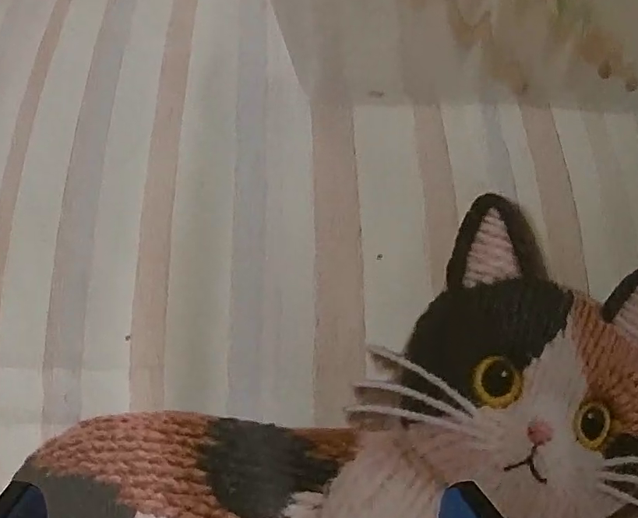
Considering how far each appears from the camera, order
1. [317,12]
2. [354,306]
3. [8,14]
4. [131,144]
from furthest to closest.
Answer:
[8,14] > [131,144] > [354,306] > [317,12]

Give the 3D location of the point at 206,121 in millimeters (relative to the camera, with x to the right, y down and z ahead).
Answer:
(-42, -56, 181)

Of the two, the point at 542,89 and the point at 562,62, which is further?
the point at 542,89

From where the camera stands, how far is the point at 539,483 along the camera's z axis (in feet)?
0.431

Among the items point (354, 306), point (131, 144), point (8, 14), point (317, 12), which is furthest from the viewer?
point (8, 14)

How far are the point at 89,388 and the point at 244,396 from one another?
0.190ft

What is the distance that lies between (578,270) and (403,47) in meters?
0.095

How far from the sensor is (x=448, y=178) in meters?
0.166

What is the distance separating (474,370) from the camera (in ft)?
0.474

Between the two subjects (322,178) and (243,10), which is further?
(243,10)

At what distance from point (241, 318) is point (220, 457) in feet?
0.151

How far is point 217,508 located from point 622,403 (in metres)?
0.144

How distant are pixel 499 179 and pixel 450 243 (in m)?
0.033

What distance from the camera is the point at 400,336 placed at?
5.88 inches

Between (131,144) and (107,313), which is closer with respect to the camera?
(107,313)

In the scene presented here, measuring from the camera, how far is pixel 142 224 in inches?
6.63

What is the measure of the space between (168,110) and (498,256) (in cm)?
13.8

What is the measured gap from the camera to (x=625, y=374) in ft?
0.459

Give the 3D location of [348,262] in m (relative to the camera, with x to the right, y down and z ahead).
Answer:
(0.010, 0.001, 0.158)

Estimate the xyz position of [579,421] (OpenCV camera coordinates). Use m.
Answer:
(0.089, 0.049, 0.136)

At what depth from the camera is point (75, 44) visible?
20.6 cm

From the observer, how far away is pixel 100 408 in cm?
14.8

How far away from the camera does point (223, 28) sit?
0.647ft
